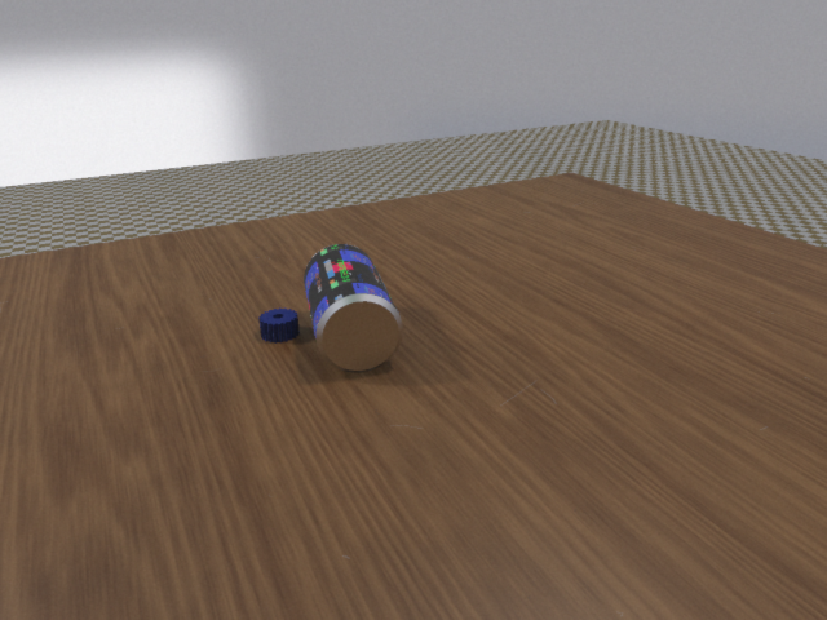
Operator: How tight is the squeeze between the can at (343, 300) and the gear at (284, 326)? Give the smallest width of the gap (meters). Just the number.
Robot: 0.012
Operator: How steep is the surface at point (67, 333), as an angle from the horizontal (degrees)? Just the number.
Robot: 0
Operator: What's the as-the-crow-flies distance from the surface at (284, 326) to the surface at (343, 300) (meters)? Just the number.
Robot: 0.093
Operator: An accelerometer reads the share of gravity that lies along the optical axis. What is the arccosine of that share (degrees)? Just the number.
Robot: 65
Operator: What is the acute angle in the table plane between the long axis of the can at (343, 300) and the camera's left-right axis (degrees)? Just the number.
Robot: 77
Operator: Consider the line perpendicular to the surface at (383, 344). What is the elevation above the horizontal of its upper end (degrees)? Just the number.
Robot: 0
